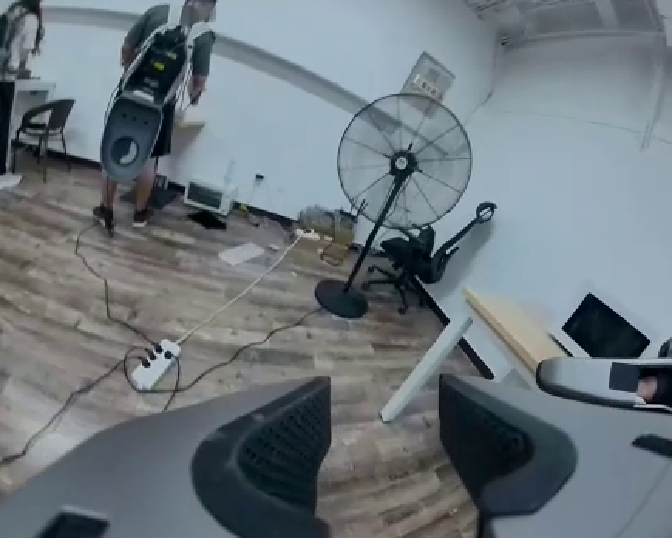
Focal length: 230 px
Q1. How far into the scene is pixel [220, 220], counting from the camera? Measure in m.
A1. 2.293 metres, roughly.

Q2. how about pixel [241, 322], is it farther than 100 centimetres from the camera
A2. yes

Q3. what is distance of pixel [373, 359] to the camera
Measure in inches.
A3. The depth is 57.5 inches.

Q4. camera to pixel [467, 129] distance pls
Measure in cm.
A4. That's 241.0 centimetres.

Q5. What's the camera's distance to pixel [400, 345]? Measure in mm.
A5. Its depth is about 1668 millimetres.

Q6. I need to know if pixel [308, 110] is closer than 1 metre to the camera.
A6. no

